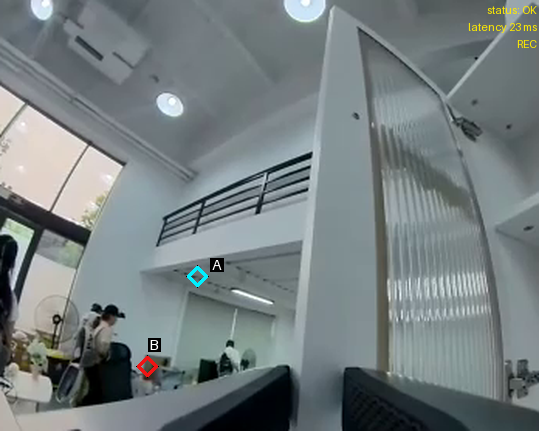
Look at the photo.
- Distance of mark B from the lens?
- 4.04 m
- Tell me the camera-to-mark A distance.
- 5.15 m
